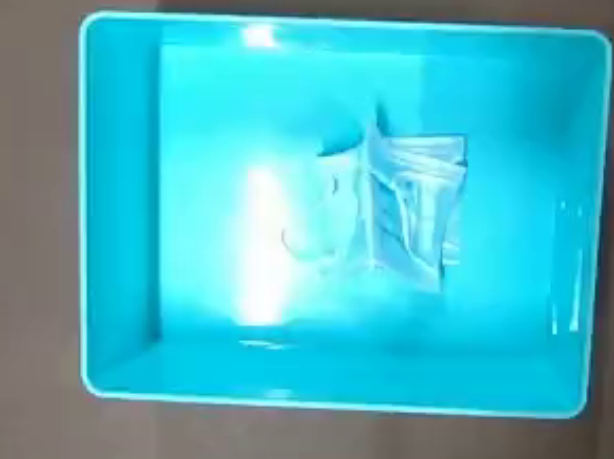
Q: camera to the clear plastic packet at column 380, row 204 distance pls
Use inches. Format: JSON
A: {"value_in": 22.8}
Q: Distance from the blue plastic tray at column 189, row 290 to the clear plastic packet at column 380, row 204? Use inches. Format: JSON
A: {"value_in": 6.3}
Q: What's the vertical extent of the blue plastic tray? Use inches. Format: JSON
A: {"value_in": 3.4}
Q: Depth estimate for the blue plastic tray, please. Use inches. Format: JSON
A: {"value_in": 24.1}
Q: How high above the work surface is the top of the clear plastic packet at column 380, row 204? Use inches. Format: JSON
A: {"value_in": 1.1}
